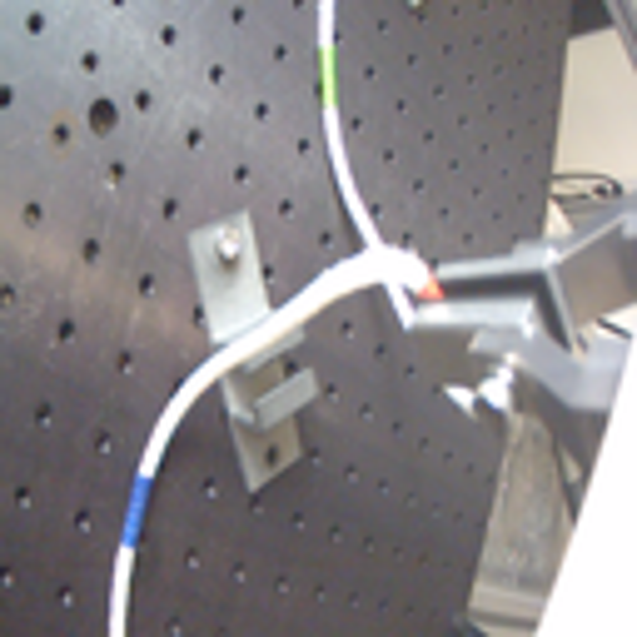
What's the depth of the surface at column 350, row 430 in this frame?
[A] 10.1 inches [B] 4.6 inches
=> [A]
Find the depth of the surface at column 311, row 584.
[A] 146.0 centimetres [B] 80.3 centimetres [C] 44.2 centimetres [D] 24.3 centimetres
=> [D]
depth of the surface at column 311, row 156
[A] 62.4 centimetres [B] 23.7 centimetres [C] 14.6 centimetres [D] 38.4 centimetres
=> [B]
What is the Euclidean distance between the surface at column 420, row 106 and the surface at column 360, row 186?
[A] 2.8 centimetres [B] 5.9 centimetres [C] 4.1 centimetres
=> [B]
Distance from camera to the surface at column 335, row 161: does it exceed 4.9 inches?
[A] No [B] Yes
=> [B]
